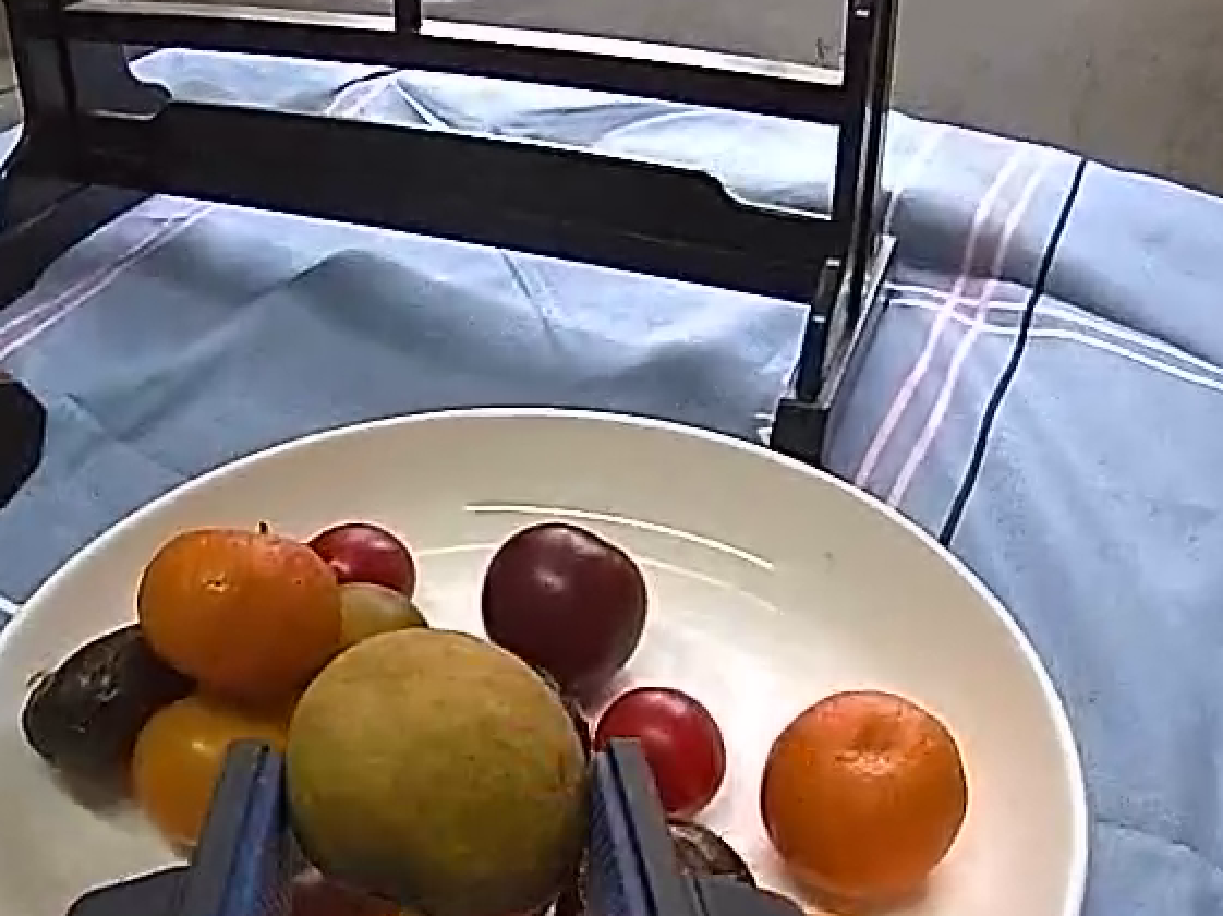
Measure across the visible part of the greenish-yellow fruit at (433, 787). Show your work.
Actual span ~ 2.4 cm
Edges: (382, 896), (499, 650)
Apparent span = sqrt((499 - 382)**2 + (896 - 650)**2) = 272 px
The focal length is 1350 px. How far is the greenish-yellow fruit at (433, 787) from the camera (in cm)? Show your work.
Depth = focal length * actual span / apparent span = 1350 * 2.4 / 272 = 11.9 cm
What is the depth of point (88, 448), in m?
0.444
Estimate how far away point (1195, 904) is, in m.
0.269
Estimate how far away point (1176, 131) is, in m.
0.973
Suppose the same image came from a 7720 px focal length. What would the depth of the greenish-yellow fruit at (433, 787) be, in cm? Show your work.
Depth = focal length * actual span / apparent span = 7720 * 2.4 / 272 = 68.1 cm
